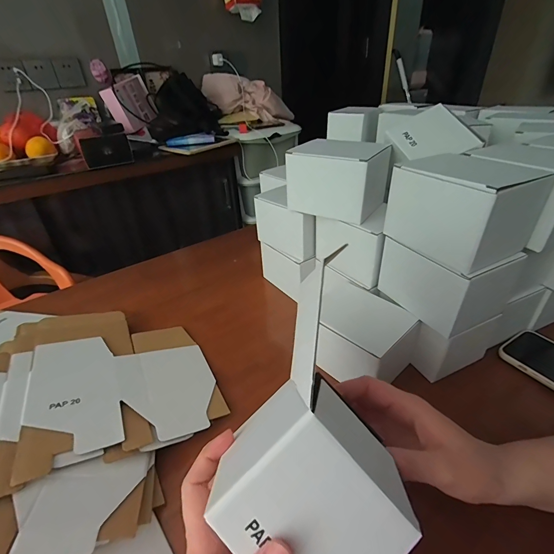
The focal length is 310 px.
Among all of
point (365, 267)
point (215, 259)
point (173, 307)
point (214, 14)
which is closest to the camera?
point (365, 267)

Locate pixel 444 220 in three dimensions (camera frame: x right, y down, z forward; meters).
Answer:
(0.165, -0.056, 0.307)

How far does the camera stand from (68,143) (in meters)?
1.070

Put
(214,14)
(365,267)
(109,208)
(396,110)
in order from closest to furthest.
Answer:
(365,267) → (396,110) → (109,208) → (214,14)

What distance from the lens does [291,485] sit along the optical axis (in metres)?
0.174

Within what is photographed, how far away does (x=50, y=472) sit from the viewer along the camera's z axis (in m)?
0.276

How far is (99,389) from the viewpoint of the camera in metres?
0.358

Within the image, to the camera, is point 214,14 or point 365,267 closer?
point 365,267

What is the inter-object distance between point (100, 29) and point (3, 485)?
1.443 m

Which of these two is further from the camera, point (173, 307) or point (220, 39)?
point (220, 39)

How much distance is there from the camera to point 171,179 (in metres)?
1.171

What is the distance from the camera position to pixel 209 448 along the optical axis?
0.807 feet

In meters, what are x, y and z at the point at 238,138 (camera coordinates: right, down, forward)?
(-0.153, -0.556, 1.250)

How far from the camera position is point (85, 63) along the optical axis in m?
1.140

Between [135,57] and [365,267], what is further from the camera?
[135,57]

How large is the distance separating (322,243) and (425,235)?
177 millimetres

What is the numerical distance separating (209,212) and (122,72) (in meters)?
0.614

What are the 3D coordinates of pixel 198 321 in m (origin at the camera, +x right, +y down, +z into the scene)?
(-0.131, 0.075, 0.524)

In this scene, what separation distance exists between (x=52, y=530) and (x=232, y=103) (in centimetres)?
145.8

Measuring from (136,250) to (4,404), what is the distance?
3.148ft

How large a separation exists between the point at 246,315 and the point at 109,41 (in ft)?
4.167

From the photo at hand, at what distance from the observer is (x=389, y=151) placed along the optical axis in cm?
43.2

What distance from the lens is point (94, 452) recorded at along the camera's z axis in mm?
299
